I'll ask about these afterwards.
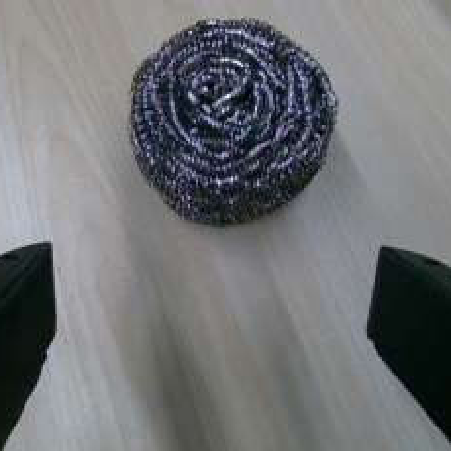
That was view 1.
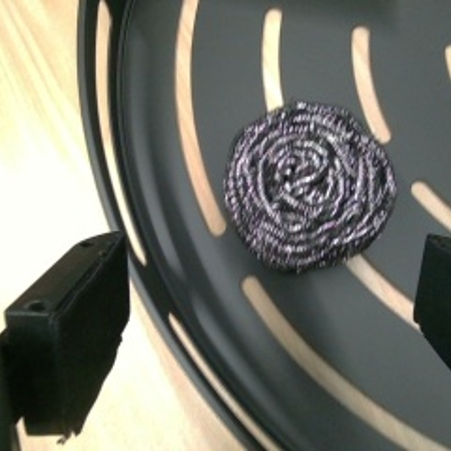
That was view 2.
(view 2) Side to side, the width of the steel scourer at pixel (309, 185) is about 55 mm.
